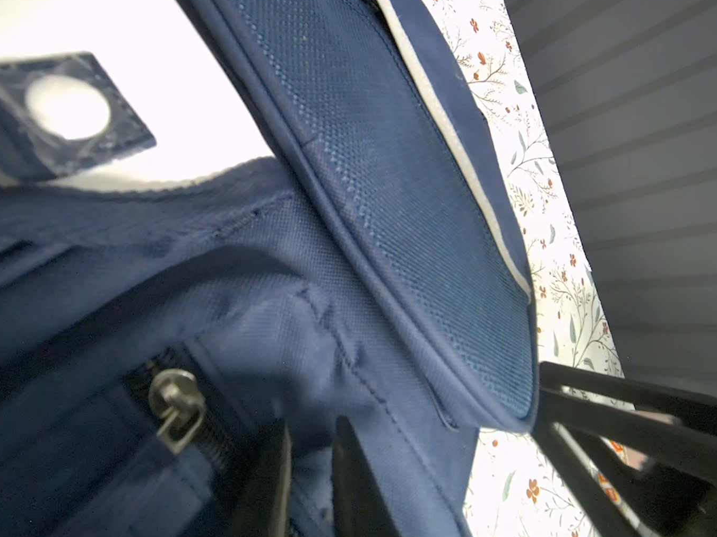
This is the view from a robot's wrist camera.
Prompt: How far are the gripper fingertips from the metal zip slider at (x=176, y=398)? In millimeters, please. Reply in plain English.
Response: 36 mm from the fingertips.

